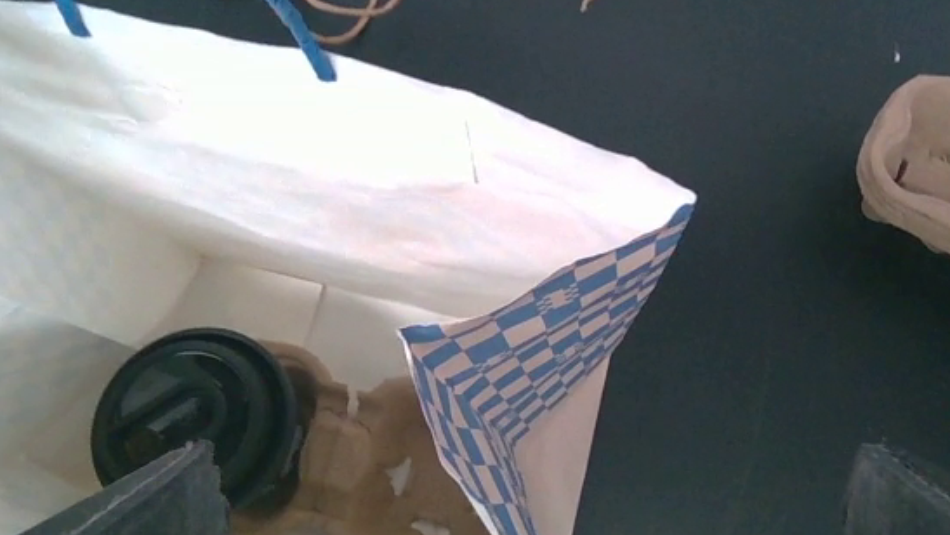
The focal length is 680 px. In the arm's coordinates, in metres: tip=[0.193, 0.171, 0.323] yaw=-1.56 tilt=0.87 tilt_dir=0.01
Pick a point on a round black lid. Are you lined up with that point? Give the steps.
Round black lid: pixel (209, 384)
Going straight down, the gripper lands at: (533, 533)
Offset right in the image: about -0.147 m
Offset up in the image: about 0.059 m
Image right, in the arm's axes = (cos(yaw), sin(yaw)) = (cos(-1.56), sin(-1.56)) = (0.011, -1.000)
Image up, in the arm's axes = (-sin(yaw), cos(yaw)) = (1.000, 0.011)
Move = offset right * image right + offset up * image up = -0.147 * (0.011, -1.000) + 0.059 * (1.000, 0.011) = (0.057, 0.148) m
Goal = tip + move = (0.193, 0.171) + (0.057, 0.148) = (0.250, 0.319) m
Distance to move = sqrt(0.057^2 + 0.148^2) = 0.159 m
Lined up (within 0.02 m)? 0.159 >= 0.02, so no
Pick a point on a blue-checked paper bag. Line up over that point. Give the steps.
Blue-checked paper bag: pixel (171, 179)
Going straight down, the gripper lands at: (533, 533)
Offset right in the image: about -0.146 m
Offset up in the image: about 0.127 m
Image right, in the arm's axes = (cos(yaw), sin(yaw)) = (cos(-1.56), sin(-1.56)) = (0.011, -1.000)
Image up, in the arm's axes = (-sin(yaw), cos(yaw)) = (1.000, 0.011)
Move = offset right * image right + offset up * image up = -0.146 * (0.011, -1.000) + 0.127 * (1.000, 0.011) = (0.125, 0.147) m
Goal = tip + move = (0.193, 0.171) + (0.125, 0.147) = (0.318, 0.318) m
Distance to move = sqrt(0.125^2 + 0.147^2) = 0.193 m
Lined up already (within 0.02 m)? 0.193 >= 0.02, so no
